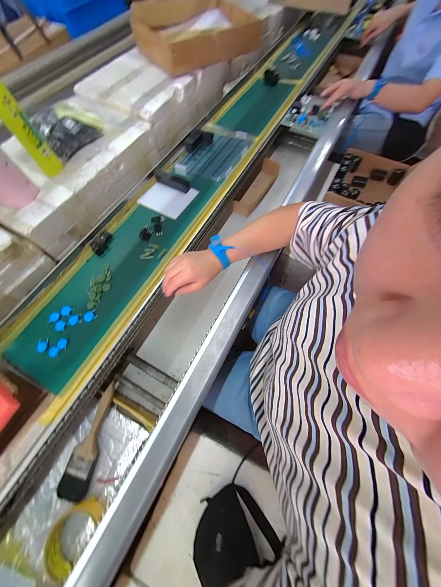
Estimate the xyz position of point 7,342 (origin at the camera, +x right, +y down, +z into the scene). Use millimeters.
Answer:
(-419, 97, 412)

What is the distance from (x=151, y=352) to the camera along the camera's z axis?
19.51 inches

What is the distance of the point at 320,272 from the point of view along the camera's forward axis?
32.4 centimetres

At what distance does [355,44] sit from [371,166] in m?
0.655

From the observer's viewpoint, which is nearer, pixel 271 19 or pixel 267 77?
pixel 267 77

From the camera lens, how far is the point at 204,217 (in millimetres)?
512

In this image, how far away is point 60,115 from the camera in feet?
1.649

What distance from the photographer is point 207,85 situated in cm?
72.5

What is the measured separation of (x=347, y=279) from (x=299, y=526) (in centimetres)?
26.3

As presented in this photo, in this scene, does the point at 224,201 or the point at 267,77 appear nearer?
the point at 224,201

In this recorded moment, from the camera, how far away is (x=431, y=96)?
0.701 metres

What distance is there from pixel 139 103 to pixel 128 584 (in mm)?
1153

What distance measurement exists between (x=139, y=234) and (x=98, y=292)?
0.558 feet

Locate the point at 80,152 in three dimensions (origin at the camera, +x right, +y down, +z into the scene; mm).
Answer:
(-356, -360, 534)

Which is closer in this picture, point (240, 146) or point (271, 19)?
point (240, 146)

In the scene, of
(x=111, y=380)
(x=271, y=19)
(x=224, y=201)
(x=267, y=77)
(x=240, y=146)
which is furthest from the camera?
(x=271, y=19)

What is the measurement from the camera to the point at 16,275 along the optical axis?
460 mm

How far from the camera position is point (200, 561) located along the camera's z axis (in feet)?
1.362

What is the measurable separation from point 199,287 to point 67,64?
1305mm

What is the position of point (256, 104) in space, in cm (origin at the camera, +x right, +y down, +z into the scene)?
(12.7, -67.6, 74.9)

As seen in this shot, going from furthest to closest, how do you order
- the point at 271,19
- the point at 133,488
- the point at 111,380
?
the point at 271,19 → the point at 111,380 → the point at 133,488

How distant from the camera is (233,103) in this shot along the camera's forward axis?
2.371 feet

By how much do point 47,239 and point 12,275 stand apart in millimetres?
104
